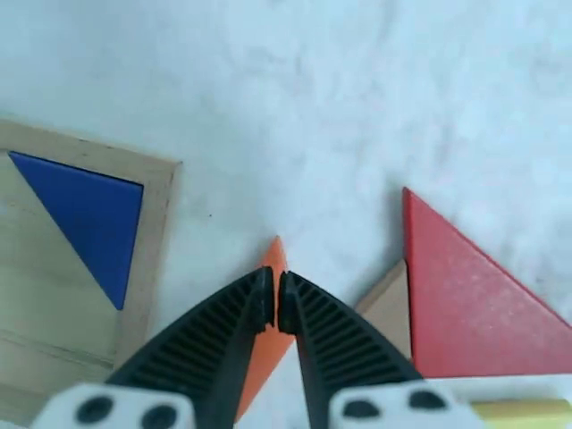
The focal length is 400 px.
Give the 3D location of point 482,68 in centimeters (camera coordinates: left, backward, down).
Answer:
(-5.5, -11.8, -4.3)

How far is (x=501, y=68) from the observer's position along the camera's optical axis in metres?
0.12

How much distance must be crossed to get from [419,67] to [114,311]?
0.445 ft

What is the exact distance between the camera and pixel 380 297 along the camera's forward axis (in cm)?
13.4

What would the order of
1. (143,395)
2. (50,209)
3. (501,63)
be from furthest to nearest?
(50,209)
(501,63)
(143,395)

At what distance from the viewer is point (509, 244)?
0.432 ft

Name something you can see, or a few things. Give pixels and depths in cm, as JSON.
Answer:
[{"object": "red triangle", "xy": [455, 295], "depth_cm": 13.2}]

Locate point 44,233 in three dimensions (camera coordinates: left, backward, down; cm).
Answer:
(9.0, -14.6, 0.7)

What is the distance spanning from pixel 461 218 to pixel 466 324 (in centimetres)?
3.6

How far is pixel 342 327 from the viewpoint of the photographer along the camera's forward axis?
9.9 cm

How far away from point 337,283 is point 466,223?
4.7 centimetres

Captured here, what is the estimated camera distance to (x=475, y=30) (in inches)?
4.56

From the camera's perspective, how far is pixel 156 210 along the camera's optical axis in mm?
134

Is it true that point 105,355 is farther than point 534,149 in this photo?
Yes

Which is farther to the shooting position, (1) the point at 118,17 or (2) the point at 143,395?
(1) the point at 118,17

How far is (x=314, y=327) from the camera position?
0.327ft

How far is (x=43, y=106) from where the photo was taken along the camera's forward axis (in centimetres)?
13.4

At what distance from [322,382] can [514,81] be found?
0.10 metres
